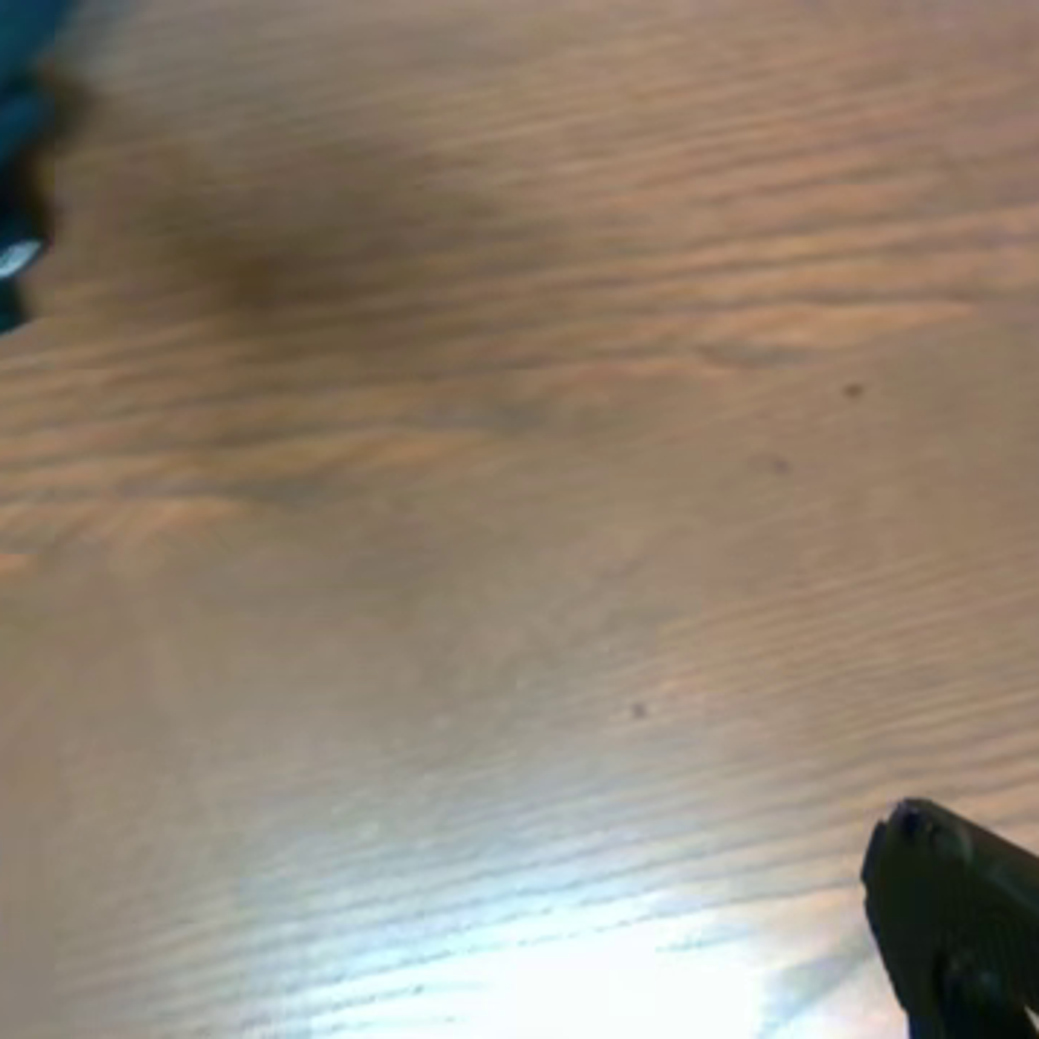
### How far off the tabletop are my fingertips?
21.9 centimetres.

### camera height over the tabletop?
31.8 centimetres.

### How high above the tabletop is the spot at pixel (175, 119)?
0.0 centimetres.

